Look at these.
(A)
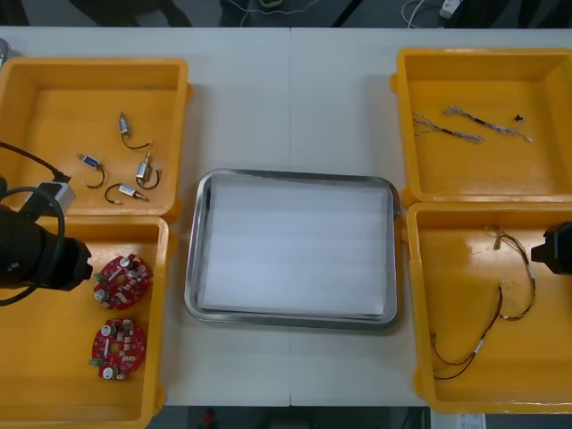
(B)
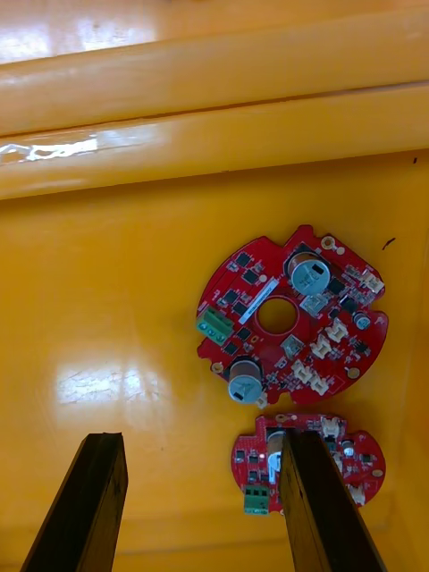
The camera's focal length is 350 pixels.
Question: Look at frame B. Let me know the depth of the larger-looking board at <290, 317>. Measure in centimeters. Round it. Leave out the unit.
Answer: 18

